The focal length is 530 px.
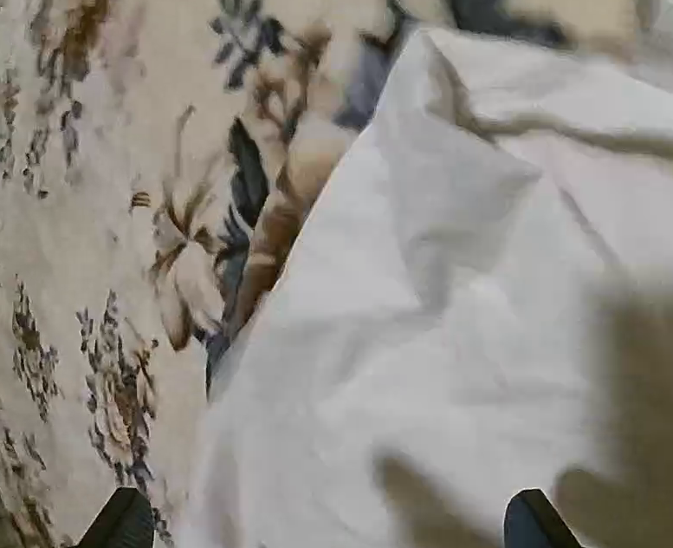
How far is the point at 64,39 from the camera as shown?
0.530 meters

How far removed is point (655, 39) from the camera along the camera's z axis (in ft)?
0.474

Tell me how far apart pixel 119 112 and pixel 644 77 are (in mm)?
406

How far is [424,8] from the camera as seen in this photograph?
20.5 cm

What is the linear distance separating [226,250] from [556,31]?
234mm

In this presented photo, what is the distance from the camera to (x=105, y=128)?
0.450m

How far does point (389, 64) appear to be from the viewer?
223 mm

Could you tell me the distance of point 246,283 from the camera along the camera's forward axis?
0.311 m

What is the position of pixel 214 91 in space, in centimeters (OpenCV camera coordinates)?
(-7.6, -11.8, 32.1)

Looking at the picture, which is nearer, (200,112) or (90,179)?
(200,112)

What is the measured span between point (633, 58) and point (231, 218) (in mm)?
242

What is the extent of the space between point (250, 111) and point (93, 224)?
278 mm

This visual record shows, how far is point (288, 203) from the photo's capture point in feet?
0.921

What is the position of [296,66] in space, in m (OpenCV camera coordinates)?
(-0.020, -0.110, 0.265)

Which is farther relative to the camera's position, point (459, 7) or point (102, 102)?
point (102, 102)

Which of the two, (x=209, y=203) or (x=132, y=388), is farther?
(x=132, y=388)

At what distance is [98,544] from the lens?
0.234 ft
